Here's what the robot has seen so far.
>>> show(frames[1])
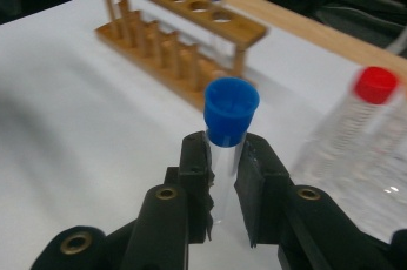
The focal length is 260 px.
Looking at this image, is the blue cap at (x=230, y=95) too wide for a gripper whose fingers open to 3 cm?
no
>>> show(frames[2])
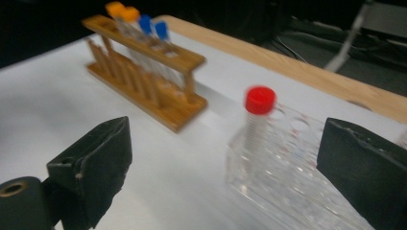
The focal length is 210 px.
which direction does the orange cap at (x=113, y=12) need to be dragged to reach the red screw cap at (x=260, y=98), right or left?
right
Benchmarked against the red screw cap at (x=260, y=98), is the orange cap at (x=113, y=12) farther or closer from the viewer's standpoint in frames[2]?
farther
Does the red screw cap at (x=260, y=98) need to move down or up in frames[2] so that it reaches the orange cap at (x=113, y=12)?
up
